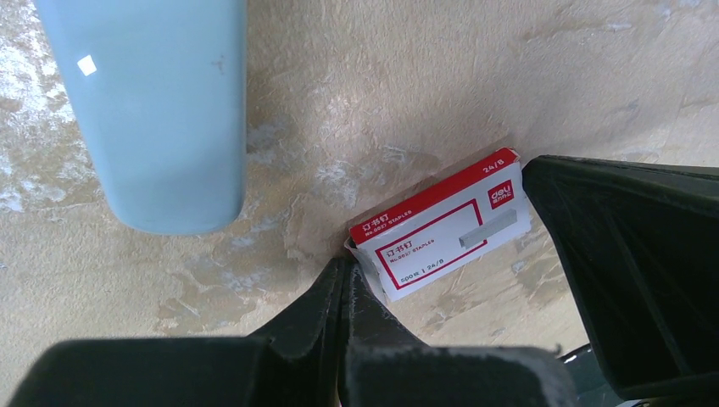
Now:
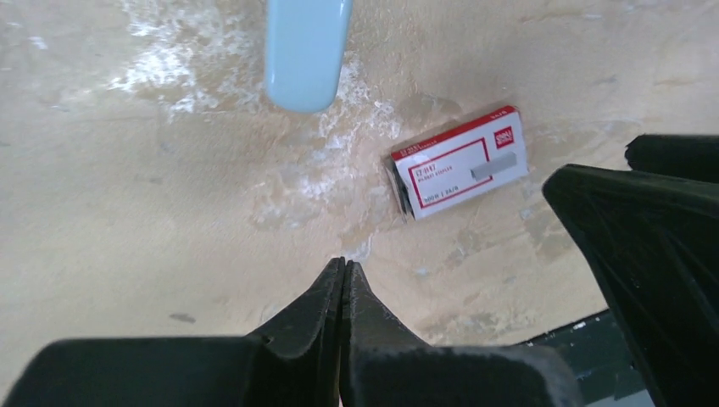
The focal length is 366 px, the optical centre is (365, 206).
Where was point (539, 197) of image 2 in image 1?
[535, 246]
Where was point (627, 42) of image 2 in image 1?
[657, 58]
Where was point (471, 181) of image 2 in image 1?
[460, 250]
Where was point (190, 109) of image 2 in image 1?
[18, 207]
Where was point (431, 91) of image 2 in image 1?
[397, 143]
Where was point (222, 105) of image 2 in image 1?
[74, 196]
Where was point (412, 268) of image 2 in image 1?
hidden
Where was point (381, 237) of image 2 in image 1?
hidden
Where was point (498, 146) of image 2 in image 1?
[493, 205]
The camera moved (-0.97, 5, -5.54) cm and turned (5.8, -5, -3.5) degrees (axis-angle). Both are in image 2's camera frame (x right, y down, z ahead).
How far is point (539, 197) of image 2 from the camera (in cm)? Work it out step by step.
Same point in image 1: (535, 246)
Lens distortion: small
Corrected for the turn = (535, 246) rotated by (-5.8, 5, 3.5) degrees = (575, 299)
Parallax in y = 299 - 197 = 102 px
Pixels from centre = 299 - 206 = 93 px
Depth = (focal length * move down - pixels from centre * move ahead) / parallax = (366 * 5 - 93 * (-5.54)) / 102 = (1830 - (-515.22)) / 102 = 2345.22 / 102 = 23.0 cm
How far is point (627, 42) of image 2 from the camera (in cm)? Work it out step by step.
Same point in image 1: (657, 58)
Lens distortion: small
Corrected for the turn = (657, 58) rotated by (-5.8, 5, 3.5) degrees = (710, 109)
Parallax in x = 710 - 627 = 83 px
Pixels from centre = 710 - 365 = 345 px
Depth = (focal length * move right - pixels from centre * move ahead) / parallax = (366 * (-0.97) - 345 * (-5.54)) / 83 = (-355.02 - (-1911.3)) / 83 = 1556.28 / 83 = 18.8 cm
